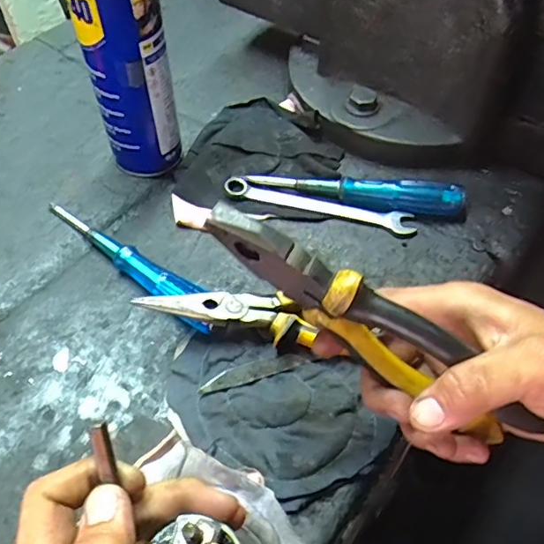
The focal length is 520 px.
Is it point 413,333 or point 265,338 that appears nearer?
point 413,333

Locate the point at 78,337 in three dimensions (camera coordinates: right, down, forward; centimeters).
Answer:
(-14.4, 4.9, 39.0)

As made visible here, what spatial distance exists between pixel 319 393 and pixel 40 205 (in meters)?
0.298

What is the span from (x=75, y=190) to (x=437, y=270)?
0.326 metres

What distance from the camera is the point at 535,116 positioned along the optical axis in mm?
450

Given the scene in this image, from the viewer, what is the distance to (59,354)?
38.0 centimetres

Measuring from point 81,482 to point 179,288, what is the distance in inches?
7.07

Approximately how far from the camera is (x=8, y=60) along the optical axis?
0.601 meters

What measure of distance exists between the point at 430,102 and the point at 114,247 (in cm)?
31.0

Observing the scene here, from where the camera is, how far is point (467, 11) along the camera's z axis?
0.399 metres

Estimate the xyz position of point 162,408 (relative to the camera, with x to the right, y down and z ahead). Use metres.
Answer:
(-0.075, 0.094, 0.359)

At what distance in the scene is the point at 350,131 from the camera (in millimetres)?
487

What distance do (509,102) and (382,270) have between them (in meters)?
0.185

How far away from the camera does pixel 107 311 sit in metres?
0.405

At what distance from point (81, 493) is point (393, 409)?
15.9 centimetres

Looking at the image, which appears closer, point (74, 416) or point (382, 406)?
point (382, 406)

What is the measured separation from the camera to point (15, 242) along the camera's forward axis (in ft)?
1.446

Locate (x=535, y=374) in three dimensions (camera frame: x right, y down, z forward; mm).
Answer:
(116, 45, 228)

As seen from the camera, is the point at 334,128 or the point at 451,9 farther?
the point at 334,128

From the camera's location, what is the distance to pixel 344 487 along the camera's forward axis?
32.4 centimetres

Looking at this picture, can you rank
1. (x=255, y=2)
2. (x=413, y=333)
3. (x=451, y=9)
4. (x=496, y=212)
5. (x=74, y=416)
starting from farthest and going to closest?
1. (x=255, y=2)
2. (x=496, y=212)
3. (x=451, y=9)
4. (x=74, y=416)
5. (x=413, y=333)

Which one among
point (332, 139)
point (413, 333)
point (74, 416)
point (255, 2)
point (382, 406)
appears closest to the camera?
point (413, 333)

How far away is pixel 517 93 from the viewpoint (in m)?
0.440
